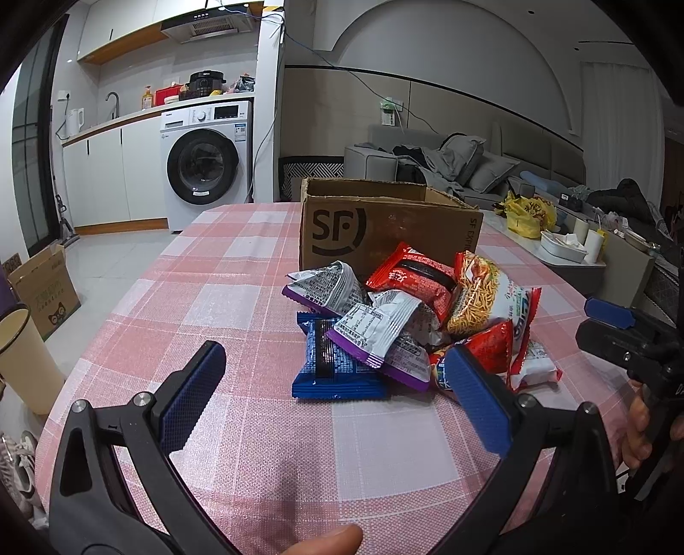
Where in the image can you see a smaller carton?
(43, 290)

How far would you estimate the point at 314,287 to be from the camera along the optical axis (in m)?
0.322

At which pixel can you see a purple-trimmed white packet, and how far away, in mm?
[375,332], 245 mm

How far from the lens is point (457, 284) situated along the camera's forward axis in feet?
0.993

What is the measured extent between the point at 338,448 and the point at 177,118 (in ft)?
8.018

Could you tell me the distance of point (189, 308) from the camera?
34.9cm

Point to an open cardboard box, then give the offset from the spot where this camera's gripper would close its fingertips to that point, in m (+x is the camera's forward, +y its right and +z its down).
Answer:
(380,226), offset (0.238, 0.062, -0.094)

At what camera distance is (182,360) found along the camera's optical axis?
262mm

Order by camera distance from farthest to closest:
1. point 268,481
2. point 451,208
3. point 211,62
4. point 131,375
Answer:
point 211,62
point 451,208
point 131,375
point 268,481

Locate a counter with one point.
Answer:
(205, 307)

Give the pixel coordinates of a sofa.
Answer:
(372, 165)

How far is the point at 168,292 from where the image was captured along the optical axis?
1.229 ft

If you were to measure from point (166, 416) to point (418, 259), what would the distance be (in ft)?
1.023

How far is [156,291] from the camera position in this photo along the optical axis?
0.372 meters

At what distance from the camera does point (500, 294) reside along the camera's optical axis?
0.254 metres

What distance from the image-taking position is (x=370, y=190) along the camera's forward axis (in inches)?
20.00

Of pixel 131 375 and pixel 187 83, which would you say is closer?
pixel 131 375

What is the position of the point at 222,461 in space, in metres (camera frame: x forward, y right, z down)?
(0.170, -0.100, 0.170)

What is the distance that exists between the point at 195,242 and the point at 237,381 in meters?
0.411

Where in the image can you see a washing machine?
(205, 166)

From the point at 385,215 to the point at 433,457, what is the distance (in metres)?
0.305

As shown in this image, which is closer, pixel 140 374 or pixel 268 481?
pixel 268 481

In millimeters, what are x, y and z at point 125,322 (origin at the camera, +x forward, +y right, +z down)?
(299, -320, 81)
